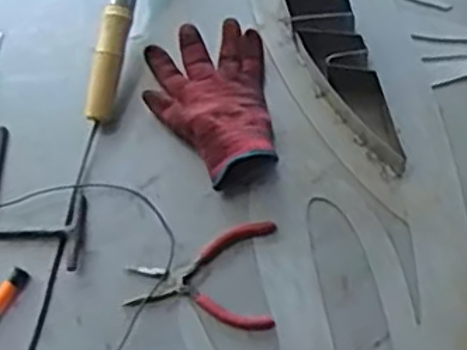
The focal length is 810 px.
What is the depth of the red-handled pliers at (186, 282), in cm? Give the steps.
Edge pixels: (125, 307), (276, 224)
Real size parallel to the image plane ≈ 17.0 cm
Apparent size = sqrt((276 - 125)^2 + (307 - 224)^2) = 172 px
Depth = focal length * real size / apparent size = 810 * 17.0 / 172 = 80.1 cm
